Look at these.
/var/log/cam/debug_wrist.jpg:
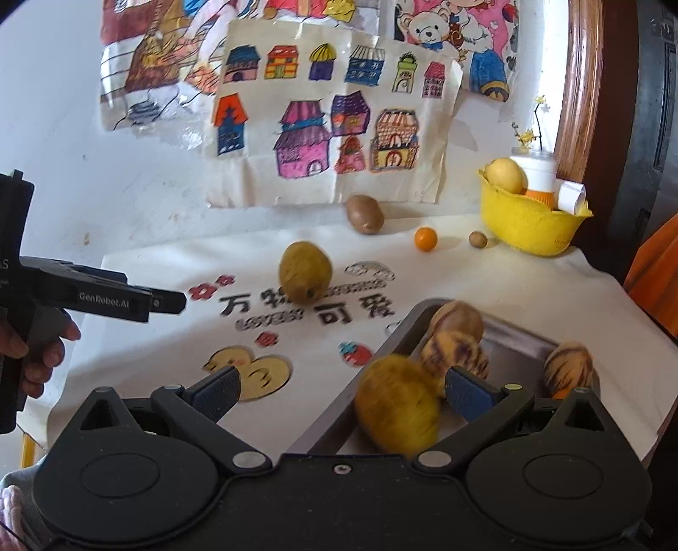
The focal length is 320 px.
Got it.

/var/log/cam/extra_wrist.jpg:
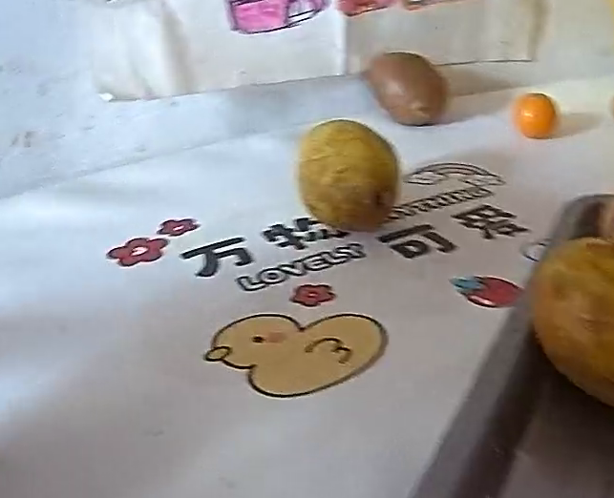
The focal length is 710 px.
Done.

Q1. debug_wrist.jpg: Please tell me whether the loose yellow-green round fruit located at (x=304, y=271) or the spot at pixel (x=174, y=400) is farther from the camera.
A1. The loose yellow-green round fruit located at (x=304, y=271).

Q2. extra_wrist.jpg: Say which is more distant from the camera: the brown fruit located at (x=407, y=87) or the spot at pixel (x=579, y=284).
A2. The brown fruit located at (x=407, y=87).

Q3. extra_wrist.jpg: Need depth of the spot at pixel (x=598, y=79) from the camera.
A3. Roughly 63.6 centimeters.

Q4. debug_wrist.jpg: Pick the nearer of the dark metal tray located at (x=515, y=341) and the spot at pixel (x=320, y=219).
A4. The dark metal tray located at (x=515, y=341).

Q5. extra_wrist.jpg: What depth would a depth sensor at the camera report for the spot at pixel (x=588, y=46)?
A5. Roughly 63.0 centimeters.

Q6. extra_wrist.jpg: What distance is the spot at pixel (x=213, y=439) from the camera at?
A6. Roughly 24.4 centimeters.

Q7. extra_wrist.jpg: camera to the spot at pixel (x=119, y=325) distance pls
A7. Roughly 31.3 centimeters.

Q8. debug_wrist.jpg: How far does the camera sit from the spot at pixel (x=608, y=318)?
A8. Roughly 32.3 centimeters.

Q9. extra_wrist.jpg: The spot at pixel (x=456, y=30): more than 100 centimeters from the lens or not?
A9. No.

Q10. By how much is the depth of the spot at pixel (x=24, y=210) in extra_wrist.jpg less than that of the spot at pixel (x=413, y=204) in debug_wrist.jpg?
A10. 8.0 centimeters.

